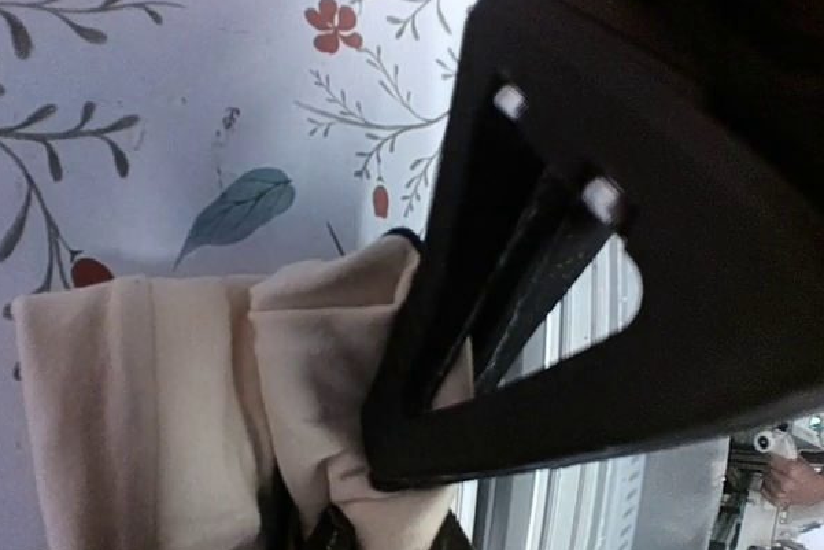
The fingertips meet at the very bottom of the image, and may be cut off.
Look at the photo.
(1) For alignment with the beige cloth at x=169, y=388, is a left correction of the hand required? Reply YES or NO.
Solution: YES
